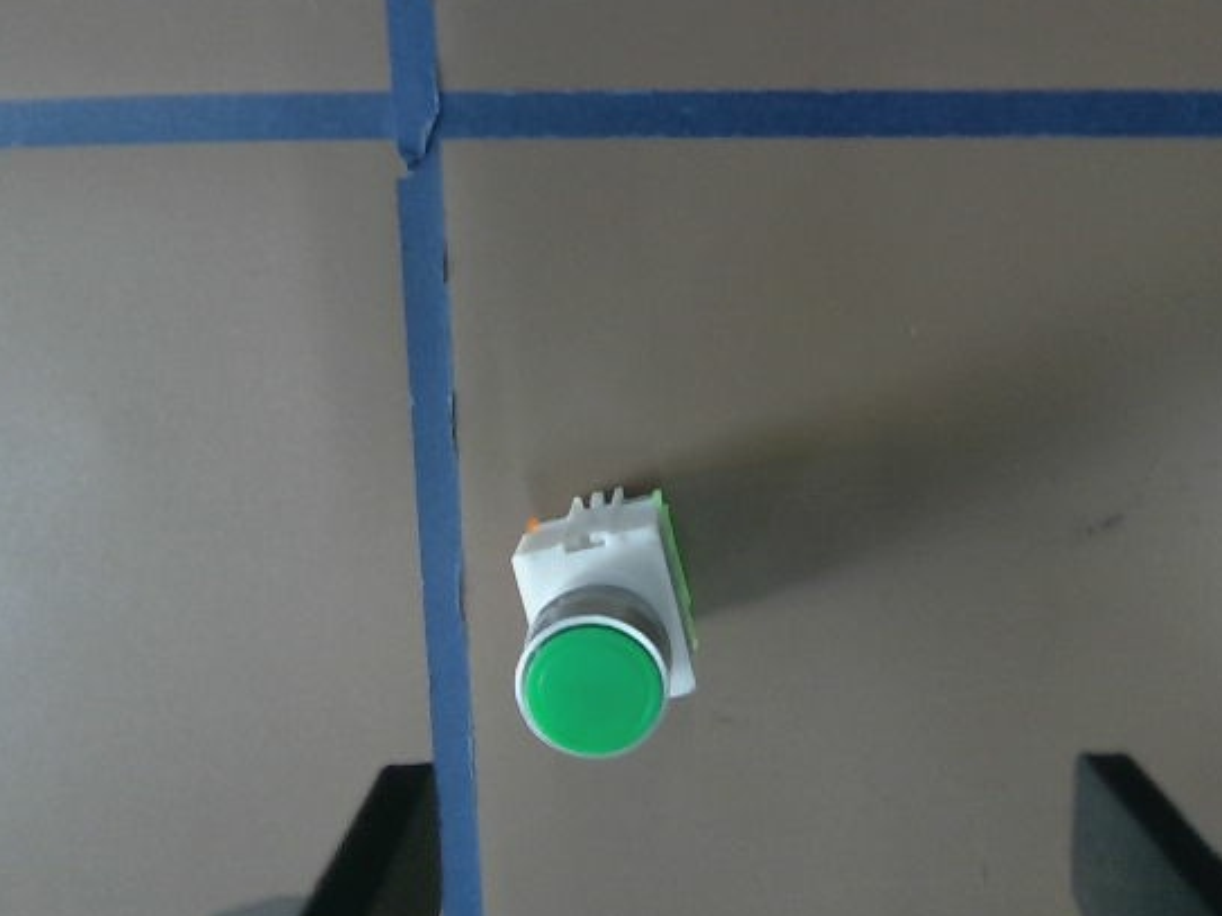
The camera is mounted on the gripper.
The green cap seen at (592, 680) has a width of 0.9 inches.
